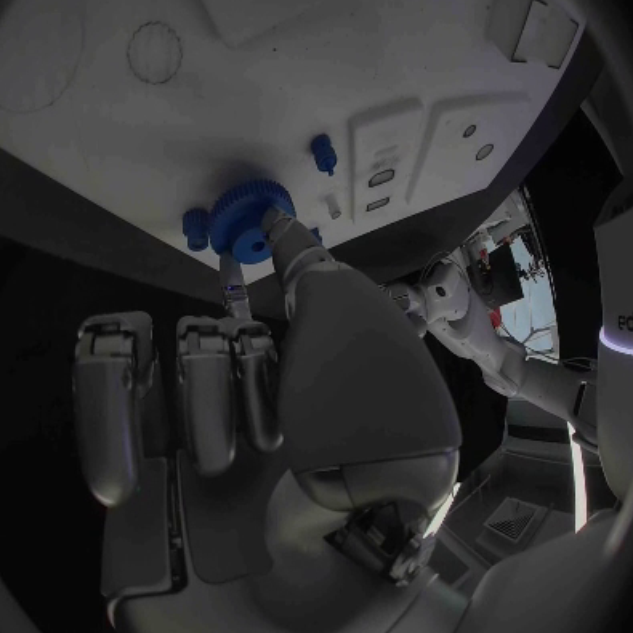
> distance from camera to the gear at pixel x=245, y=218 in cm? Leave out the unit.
13.6
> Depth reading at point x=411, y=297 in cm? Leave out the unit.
36.1
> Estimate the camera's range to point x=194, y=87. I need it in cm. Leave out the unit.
6.3
